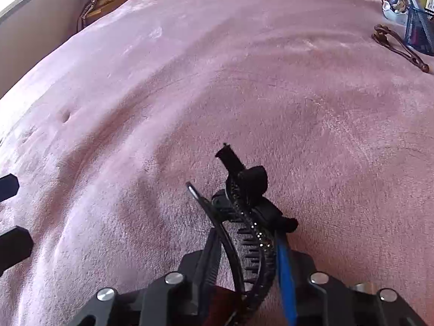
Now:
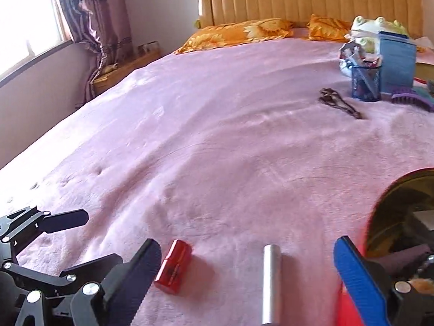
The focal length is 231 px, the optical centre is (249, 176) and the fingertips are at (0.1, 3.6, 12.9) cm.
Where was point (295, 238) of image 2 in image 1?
[391, 260]
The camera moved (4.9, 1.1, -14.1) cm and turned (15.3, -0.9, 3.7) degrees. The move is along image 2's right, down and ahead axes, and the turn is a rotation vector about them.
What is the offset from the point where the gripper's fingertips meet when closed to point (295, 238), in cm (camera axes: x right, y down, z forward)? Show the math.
Same point in image 1: (391, 260)
Lens distortion: too large to triangulate
Depth by eye ≈ 24.3 cm
Right of the camera ≈ 5.0 cm
Down from the camera ≈ 6.8 cm
Offset = (right, down, depth) - fingertips = (5.0, 6.8, 24.3) - (0.1, 3.6, 12.9) = (4.9, 3.2, 11.4) cm
Is that point where the fingertips would close? no
